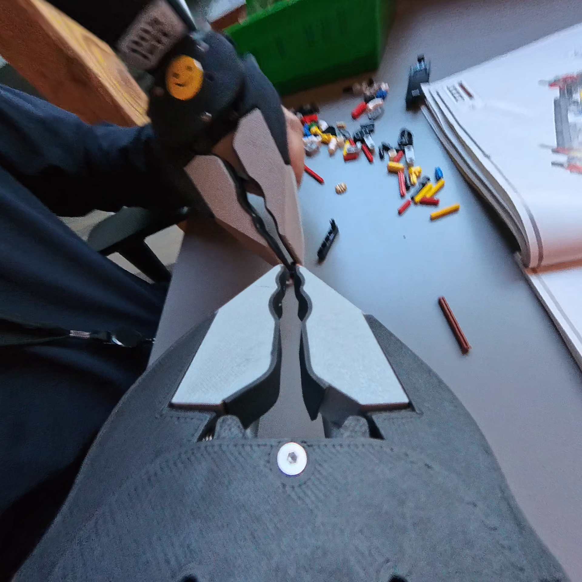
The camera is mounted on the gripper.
Quick one: depth of the surface at (426, 280)?
Depth: 19.1 cm.
Which is at less depth: the surface at (479, 302) or the surface at (354, 345)?
The nearer one is the surface at (354, 345).
Guess how far the surface at (337, 62) is from the lens.
Looks like 35.7 cm.
What's the z-distance of the surface at (216, 191) from the camera?
The camera is 16.3 cm from the surface at (216, 191).
